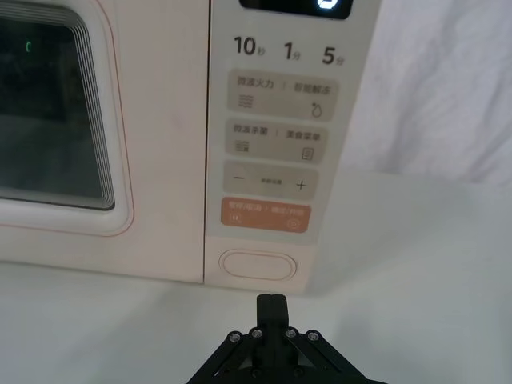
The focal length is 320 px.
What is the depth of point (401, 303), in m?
0.271
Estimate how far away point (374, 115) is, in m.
0.512
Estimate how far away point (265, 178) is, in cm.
19.3
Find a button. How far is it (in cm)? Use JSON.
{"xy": [258, 265], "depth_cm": 23.1}
